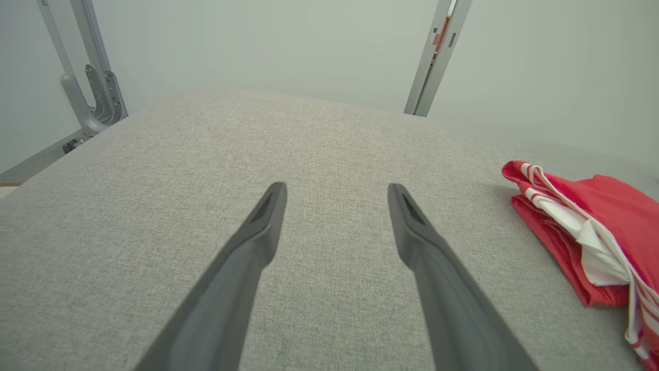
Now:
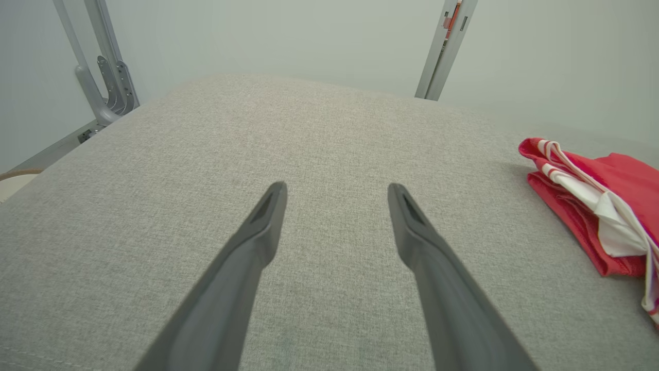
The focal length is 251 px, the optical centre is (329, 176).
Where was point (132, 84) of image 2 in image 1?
[120, 93]
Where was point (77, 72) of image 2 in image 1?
[63, 81]
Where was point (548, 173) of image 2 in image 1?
[530, 198]
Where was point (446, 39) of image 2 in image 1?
[435, 53]
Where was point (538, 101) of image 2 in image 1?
[526, 116]
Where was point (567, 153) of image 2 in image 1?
[550, 176]
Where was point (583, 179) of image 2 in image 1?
[566, 204]
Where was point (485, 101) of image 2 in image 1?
[473, 116]
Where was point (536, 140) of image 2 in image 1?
[519, 163]
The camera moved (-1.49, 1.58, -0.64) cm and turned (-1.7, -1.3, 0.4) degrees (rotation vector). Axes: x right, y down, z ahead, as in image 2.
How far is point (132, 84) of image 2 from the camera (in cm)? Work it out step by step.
Same point in image 1: (120, 93)
Lens distortion: small
Corrected for the turn = (120, 93) rotated by (1.7, 1.3, -0.4) degrees = (127, 88)
Shift in x = 127 - 132 = -5 px, too small to triangulate
Depth ~ 86.2 cm
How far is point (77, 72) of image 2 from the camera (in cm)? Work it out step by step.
Same point in image 1: (63, 81)
Lens distortion: too large to triangulate
Depth ~ 70.4 cm
